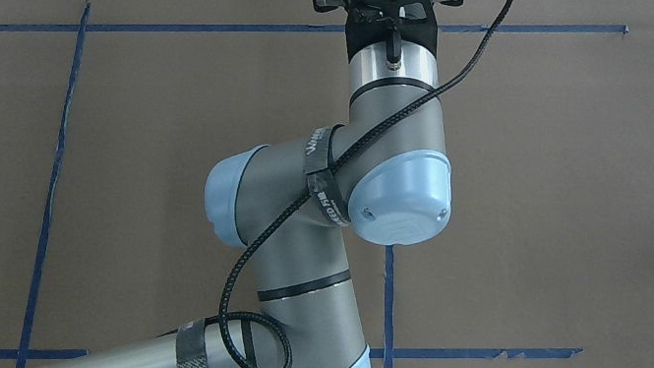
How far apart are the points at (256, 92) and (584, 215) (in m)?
0.429
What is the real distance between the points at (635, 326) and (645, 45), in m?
0.352
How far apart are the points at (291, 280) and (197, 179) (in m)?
0.352
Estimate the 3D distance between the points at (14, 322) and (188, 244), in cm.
20.2
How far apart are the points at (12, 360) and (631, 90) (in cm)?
78.2
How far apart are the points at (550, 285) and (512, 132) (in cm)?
18.8
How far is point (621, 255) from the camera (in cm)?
79.6
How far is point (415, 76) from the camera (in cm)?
53.9
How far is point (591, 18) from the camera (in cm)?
90.3
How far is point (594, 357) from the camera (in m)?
0.758
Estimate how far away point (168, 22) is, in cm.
89.5
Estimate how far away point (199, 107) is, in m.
0.857
